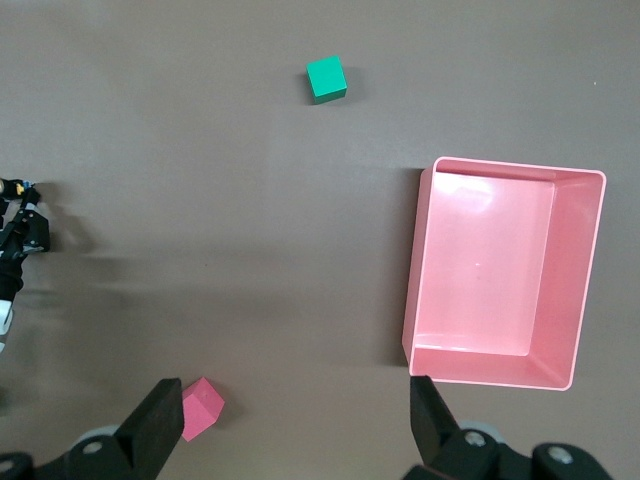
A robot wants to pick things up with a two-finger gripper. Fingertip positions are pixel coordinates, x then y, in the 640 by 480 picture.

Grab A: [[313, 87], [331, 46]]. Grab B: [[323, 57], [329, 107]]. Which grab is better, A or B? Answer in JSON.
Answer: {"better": "B", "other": "finger_hits_object"}

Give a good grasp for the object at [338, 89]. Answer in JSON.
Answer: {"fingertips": [[304, 88], [348, 75]]}

